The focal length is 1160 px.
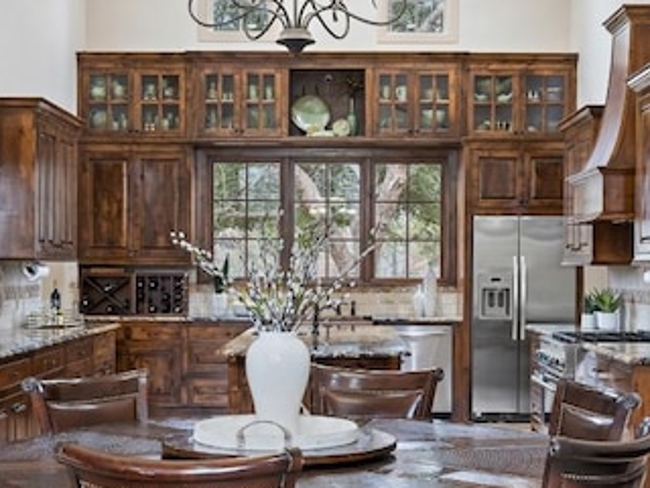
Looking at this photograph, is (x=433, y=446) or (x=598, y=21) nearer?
(x=433, y=446)

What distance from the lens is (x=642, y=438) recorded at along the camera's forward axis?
284 centimetres

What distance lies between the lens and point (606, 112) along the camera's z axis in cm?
692

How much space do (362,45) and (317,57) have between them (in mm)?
437

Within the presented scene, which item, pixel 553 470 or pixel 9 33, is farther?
pixel 9 33

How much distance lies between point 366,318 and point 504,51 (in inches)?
99.5

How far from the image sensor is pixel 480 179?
949cm

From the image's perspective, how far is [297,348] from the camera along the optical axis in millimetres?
3334

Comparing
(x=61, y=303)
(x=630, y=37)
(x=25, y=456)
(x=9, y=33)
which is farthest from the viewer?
(x=61, y=303)

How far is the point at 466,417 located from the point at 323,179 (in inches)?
93.1

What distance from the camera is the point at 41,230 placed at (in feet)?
24.7

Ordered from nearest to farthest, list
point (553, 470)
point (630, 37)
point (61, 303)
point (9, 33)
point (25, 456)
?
point (553, 470)
point (25, 456)
point (630, 37)
point (9, 33)
point (61, 303)

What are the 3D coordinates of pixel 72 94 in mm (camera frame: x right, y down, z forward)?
(-2073, -1223, 9481)

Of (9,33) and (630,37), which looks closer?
(630,37)

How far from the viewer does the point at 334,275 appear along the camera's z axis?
1000cm

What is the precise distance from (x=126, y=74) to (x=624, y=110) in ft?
15.4

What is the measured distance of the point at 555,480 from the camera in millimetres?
2687

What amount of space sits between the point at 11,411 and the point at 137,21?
488cm

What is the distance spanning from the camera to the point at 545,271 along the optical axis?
30.3 feet

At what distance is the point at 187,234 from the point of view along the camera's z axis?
384 inches

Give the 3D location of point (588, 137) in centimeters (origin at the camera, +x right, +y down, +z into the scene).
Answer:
(170, -69, 748)

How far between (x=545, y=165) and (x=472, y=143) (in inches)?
24.5

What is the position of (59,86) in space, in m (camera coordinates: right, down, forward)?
(-2.07, -1.23, 9.03)
